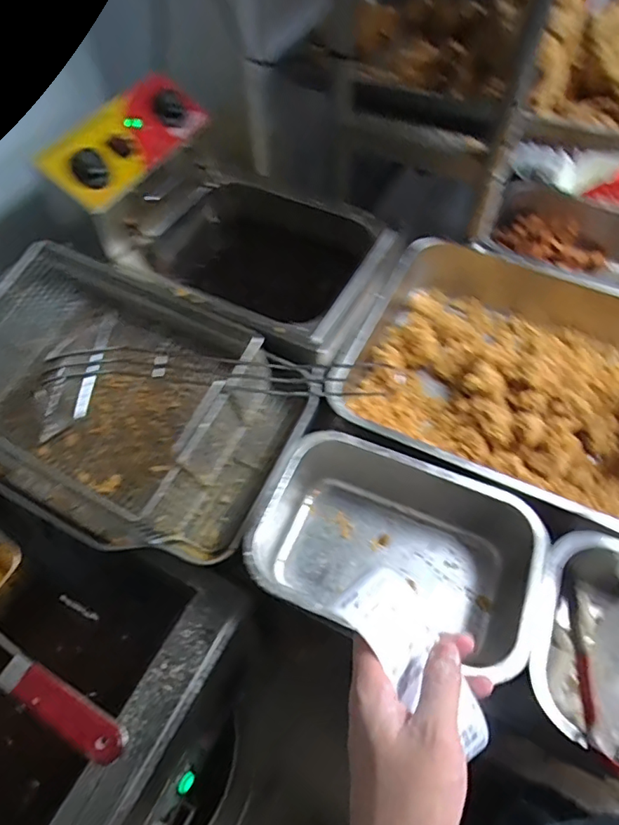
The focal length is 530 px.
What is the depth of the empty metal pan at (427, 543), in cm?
63.2
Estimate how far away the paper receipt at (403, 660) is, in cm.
33.9
